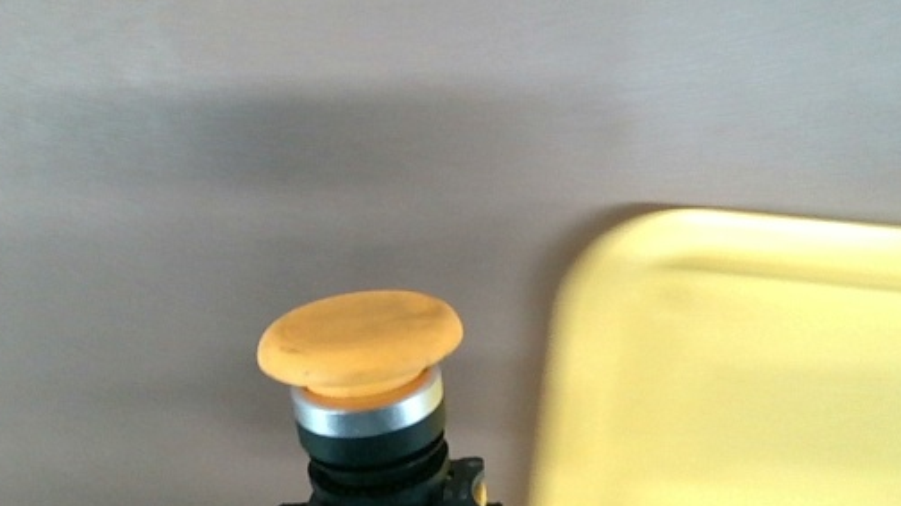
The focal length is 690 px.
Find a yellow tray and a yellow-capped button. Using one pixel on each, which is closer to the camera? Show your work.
Yellow tray: at (771, 440), depth ≈ 23.9 cm
Yellow-capped button: at (349, 345), depth ≈ 12.4 cm
Depths: 12.4 < 23.9
Closer: yellow-capped button
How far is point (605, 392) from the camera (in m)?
0.241
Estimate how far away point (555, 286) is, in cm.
23.5
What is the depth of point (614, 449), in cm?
24.7
